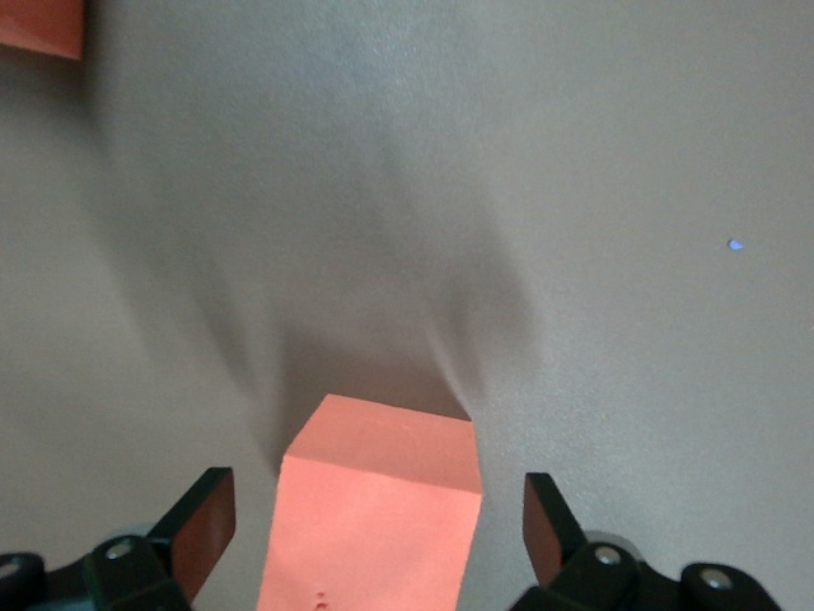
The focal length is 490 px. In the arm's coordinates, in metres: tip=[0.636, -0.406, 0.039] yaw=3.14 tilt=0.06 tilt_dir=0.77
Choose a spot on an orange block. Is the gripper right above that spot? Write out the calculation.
Orange block: pixel (375, 509)
Spot straight below the gripper: (380, 497)
Offset right in the image ~ 0.000 m
Offset up in the image ~ 0.004 m
Image right, in the arm's axes = (cos(yaw), sin(yaw)) = (cos(3.14), sin(3.14)) = (-1.000, 0.002)
Image up, in the arm's axes = (-sin(yaw), cos(yaw)) = (-0.002, -1.000)
Move = offset right * image right + offset up * image up = 0.000 * (-1.000, 0.002) + 0.004 * (-0.002, -1.000) = (0.000, -0.004) m
Target = tip + move = (0.636, -0.406) + (0.000, -0.004) = (0.636, -0.410) m
Length of the move = sqrt(0.000**2 + (-0.004)**2) = 0.004 m
Lined up (within 0.02 m)? 0.004 < 0.02, so yes
